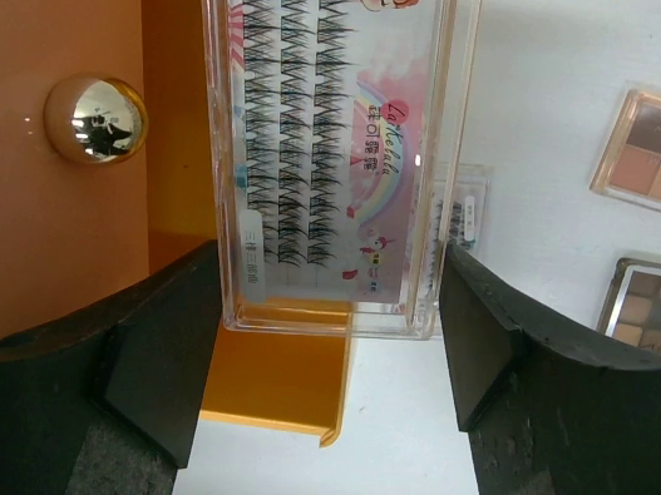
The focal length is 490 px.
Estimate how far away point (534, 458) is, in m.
0.071
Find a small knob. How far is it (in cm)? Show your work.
Position in the image: (94, 115)
Endpoints: (95, 77), (95, 163)
Span in the image = 163 - 77 = 86 px
Real span ≈ 2.1 cm
Distance from the camera = focal length × real span / span in the image = 490 × 2.1 / 86 = 12.0 cm
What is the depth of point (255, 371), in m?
0.191
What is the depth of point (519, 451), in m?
0.076
